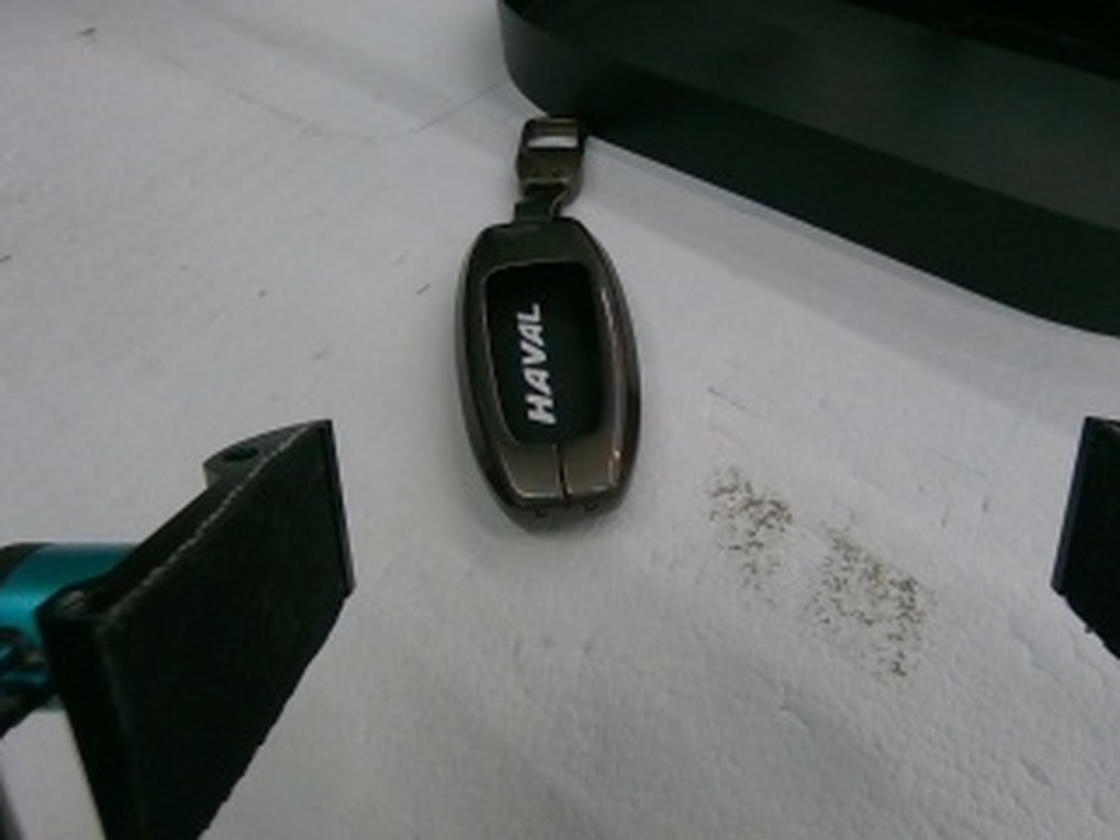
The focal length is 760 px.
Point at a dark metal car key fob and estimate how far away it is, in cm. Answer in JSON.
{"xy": [551, 372], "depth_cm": 17.1}
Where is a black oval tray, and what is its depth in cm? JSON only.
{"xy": [1090, 155], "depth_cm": 24.0}
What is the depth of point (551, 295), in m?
0.18
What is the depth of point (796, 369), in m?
0.19
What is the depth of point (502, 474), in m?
0.15
